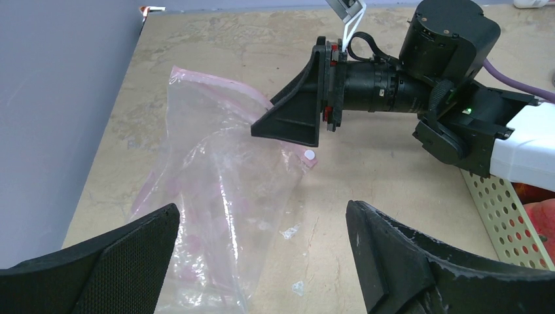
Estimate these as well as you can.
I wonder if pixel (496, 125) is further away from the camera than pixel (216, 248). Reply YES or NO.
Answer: NO.
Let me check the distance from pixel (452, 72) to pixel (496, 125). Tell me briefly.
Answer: Best guess: 6.0 centimetres.
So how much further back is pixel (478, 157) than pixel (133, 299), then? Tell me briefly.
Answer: 16.8 centimetres more distance.
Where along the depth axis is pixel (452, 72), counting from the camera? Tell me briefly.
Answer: 24.8 centimetres from the camera.
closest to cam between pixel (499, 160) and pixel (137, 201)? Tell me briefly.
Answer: It's pixel (499, 160).
